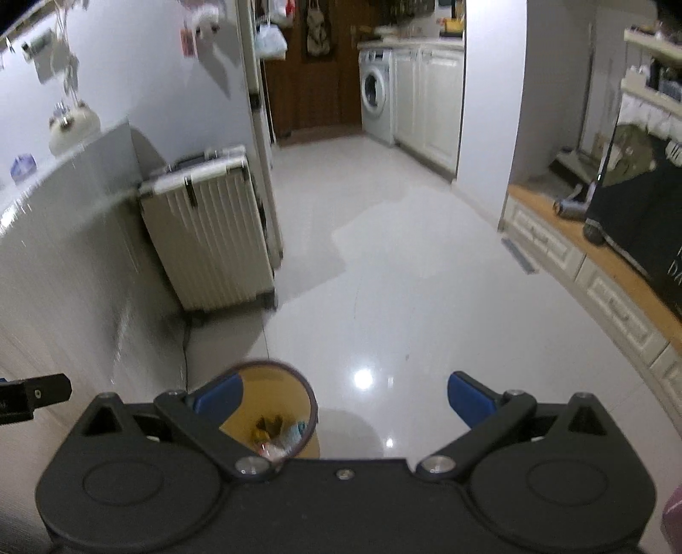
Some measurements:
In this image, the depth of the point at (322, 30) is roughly 216.3 cm.
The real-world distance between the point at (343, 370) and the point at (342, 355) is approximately 5.4 cm.
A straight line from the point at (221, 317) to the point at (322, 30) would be 277.0 cm long.
